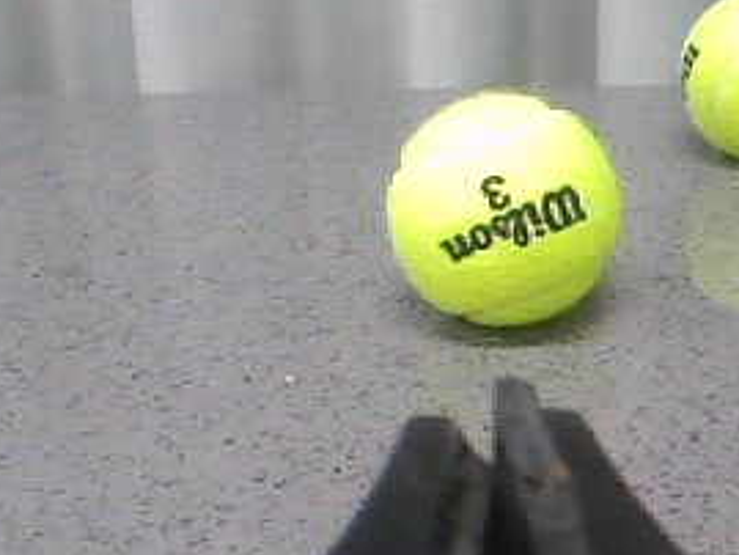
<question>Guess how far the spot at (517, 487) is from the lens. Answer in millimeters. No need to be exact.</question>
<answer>99 mm</answer>
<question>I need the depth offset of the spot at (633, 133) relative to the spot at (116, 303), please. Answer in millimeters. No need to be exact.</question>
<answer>144 mm</answer>
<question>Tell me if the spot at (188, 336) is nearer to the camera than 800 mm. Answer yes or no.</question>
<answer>Yes</answer>
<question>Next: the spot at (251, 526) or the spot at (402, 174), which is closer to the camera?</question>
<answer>The spot at (251, 526)</answer>
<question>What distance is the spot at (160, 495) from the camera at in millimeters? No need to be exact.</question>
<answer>318 mm</answer>
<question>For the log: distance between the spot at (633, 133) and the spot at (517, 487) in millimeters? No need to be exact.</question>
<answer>484 mm</answer>
